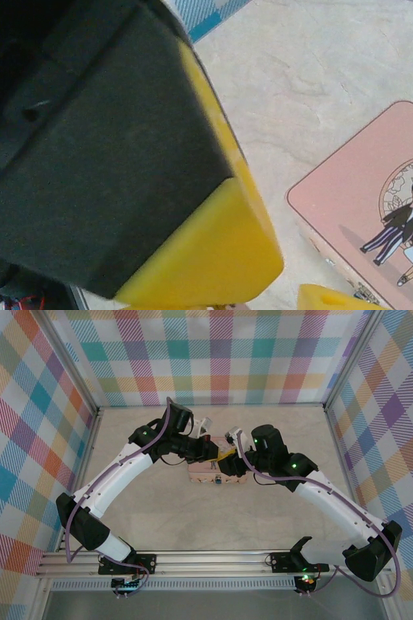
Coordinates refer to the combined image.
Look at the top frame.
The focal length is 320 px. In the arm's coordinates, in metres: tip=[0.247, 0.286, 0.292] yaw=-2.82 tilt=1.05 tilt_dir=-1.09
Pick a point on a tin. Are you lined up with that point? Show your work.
Tin: at (342, 169)
Going straight down, the gripper lands at: (247, 301)
Gap right in the image ≈ 0.053 m
Gap up in the image ≈ 0.165 m
Image right, in the arm's axes = (cos(yaw), sin(yaw)) = (cos(-2.82), sin(-2.82)) = (-0.949, -0.316)
Image up, in the arm's axes = (-sin(yaw), cos(yaw)) = (0.316, -0.949)
Move = gap right · image right + gap up · image up = 0.053 · (-0.949, -0.316) + 0.165 · (0.316, -0.949) = (0.002, -0.173) m
Goal = tip + move = (0.247, 0.286) + (0.002, -0.173) = (0.249, 0.113) m
Distance to move = √(0.002² + (-0.173)²) = 0.173 m
Lined up (within 0.02 m)? 0.173 ≥ 0.02, so no
